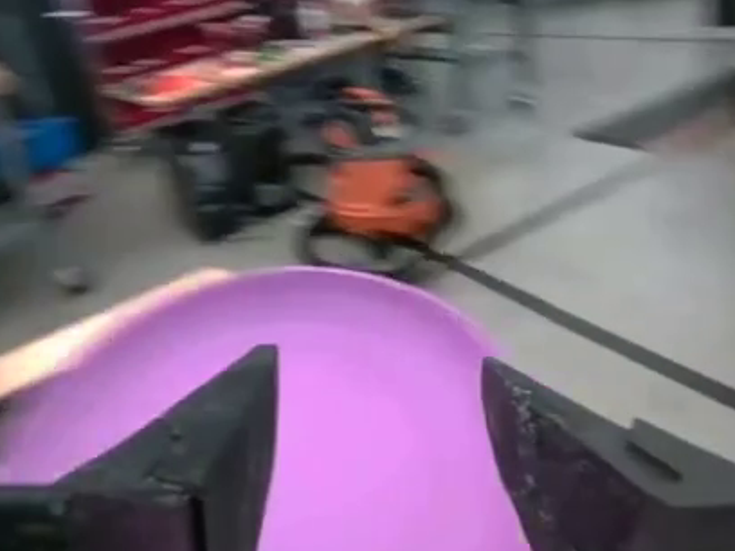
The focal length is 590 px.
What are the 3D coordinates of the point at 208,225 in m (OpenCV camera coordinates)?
(-0.753, -0.234, 2.678)

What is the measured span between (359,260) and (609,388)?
1.036 m

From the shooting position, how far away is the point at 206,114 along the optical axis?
2.766 m

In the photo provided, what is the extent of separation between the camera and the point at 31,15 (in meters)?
3.295

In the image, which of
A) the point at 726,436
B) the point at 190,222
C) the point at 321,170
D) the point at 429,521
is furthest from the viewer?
the point at 321,170

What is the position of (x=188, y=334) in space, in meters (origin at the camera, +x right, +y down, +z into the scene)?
(-0.090, 0.029, 0.283)

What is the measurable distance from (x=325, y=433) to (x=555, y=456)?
194 millimetres

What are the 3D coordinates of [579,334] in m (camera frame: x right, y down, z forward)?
(0.637, 0.177, 1.828)

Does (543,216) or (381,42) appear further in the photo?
(381,42)

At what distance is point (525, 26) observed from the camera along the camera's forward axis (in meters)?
3.575

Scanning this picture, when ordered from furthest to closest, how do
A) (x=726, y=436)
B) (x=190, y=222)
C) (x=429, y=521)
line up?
1. (x=190, y=222)
2. (x=726, y=436)
3. (x=429, y=521)

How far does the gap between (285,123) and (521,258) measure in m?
1.339

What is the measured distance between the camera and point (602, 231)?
2.289 meters

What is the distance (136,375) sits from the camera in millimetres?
266

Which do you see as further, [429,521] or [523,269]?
[523,269]

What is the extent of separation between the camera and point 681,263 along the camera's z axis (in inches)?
80.47

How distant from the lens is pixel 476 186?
2.784 meters

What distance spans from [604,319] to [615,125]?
5.606ft

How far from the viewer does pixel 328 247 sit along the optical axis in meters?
2.440

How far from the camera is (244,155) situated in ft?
8.857

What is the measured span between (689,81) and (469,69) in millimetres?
1293

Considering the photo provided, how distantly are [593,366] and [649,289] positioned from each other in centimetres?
41.8

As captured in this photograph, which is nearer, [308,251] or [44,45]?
[308,251]
